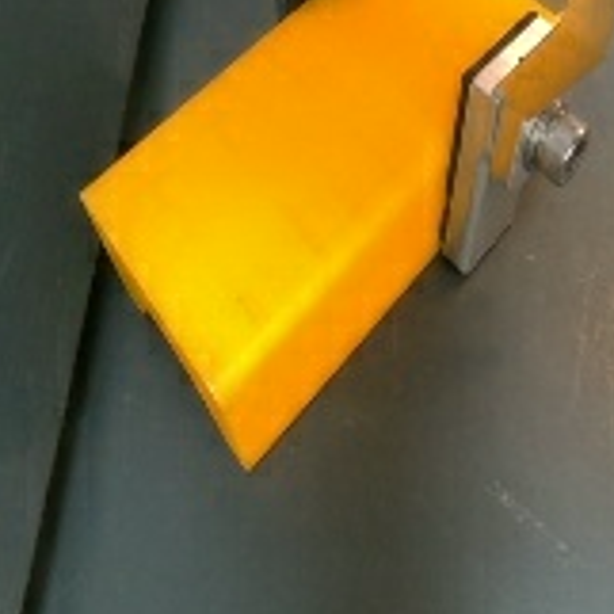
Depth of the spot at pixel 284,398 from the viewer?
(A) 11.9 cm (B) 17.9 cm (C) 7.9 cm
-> (A) 11.9 cm
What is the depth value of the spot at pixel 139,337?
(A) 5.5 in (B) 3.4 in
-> (A) 5.5 in
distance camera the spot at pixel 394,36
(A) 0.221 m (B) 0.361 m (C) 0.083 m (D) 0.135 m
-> (D) 0.135 m
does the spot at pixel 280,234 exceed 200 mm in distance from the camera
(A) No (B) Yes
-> (A) No
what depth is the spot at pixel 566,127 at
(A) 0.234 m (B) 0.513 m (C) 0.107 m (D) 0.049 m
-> (C) 0.107 m
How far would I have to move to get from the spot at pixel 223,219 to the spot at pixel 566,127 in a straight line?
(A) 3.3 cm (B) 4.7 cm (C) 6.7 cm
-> (C) 6.7 cm
